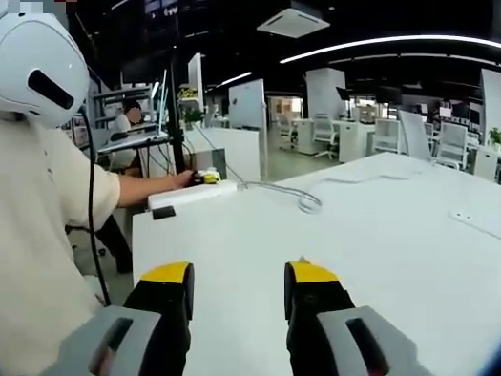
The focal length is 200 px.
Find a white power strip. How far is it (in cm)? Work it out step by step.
Location: (185, 196)
Edge pixels: (148, 204), (237, 184)
Size in pixels = √((237 - 148)² + (204 - 184)²) = 91 px
Actual size ≈ 22.7 cm
Distance from the camera = focal length × actual size / size in pixels = 200 × 22.7 / 91 = 49.9 cm
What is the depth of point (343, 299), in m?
0.068
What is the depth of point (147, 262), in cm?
25.2
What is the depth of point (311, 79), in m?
5.292
